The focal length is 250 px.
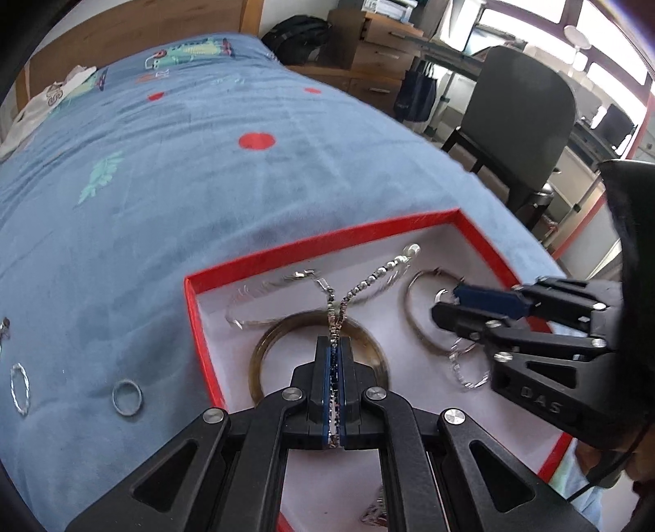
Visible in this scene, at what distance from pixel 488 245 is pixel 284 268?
0.151m

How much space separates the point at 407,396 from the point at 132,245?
0.213 meters

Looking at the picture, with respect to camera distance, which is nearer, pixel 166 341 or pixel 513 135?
pixel 166 341

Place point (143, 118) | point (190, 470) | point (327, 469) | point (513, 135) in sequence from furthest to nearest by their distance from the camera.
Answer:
point (513, 135), point (143, 118), point (327, 469), point (190, 470)

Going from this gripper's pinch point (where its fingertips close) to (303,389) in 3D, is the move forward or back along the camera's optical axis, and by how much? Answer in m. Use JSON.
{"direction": "back", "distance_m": 0.050}

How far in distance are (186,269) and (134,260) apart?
0.046m

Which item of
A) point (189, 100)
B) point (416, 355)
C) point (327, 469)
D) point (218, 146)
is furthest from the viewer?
point (189, 100)

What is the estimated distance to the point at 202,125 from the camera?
26.0cm

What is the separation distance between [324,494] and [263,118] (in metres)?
0.397

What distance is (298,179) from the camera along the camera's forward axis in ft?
0.703

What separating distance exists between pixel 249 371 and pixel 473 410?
140mm

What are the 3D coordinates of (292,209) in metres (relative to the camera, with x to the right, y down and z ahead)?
(-0.031, -0.054, 0.189)

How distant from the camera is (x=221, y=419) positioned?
0.204 feet

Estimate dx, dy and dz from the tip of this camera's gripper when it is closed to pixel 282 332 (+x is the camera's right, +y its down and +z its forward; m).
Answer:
(-0.027, -0.005, 0.004)

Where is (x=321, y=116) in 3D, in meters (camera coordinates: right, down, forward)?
(-0.016, -0.247, 0.327)

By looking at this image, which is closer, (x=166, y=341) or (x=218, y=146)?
(x=166, y=341)

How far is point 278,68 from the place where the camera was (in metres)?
0.593

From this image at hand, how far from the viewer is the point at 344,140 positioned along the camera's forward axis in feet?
0.914

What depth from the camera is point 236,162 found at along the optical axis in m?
0.218

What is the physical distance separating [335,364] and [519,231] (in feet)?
1.023

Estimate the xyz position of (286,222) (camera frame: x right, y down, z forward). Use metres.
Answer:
(-0.033, -0.042, 0.180)

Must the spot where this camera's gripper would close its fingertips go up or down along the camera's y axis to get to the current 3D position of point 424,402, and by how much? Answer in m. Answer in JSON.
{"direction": "down", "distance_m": 0.038}

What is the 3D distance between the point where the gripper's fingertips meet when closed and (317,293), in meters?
0.037

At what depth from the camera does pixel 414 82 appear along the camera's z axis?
41.25 inches

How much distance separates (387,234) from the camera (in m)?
0.163

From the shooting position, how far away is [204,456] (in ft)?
0.153

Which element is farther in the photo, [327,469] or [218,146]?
[218,146]
